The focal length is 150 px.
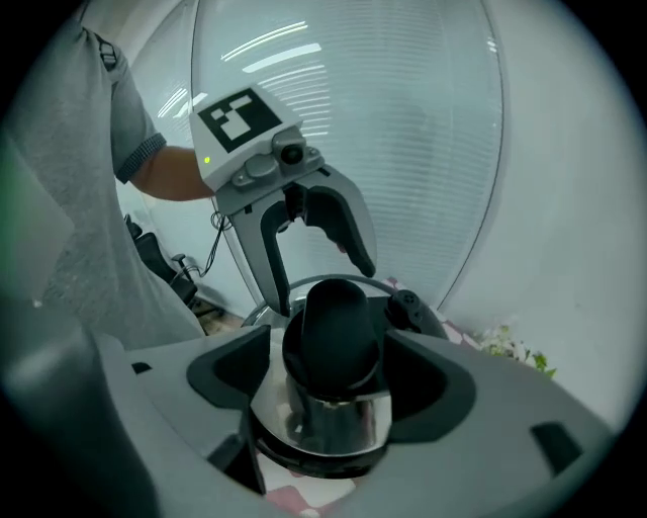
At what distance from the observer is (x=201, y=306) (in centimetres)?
131.2

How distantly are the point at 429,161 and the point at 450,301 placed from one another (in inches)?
22.25

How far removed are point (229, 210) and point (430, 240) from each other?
0.551 m

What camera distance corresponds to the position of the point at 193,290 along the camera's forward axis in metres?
0.972

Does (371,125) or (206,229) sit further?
(206,229)

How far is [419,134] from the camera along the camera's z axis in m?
0.297

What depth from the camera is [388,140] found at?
12.99 inches

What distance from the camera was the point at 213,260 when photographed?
2.839 feet

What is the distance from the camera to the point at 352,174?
409 mm

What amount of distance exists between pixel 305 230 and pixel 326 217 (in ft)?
1.291

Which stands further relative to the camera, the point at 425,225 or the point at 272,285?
the point at 425,225

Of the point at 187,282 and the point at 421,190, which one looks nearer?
the point at 421,190

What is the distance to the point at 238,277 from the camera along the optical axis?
0.872 metres

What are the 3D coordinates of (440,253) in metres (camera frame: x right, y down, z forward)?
(0.411, -0.013, 0.467)

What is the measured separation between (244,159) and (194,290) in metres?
1.334

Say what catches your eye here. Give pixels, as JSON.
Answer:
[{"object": "knob", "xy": [334, 335]}]

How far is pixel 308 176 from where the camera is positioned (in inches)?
5.34

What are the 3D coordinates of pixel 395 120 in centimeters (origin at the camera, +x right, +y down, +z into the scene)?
(18.4, -35.2, 29.6)
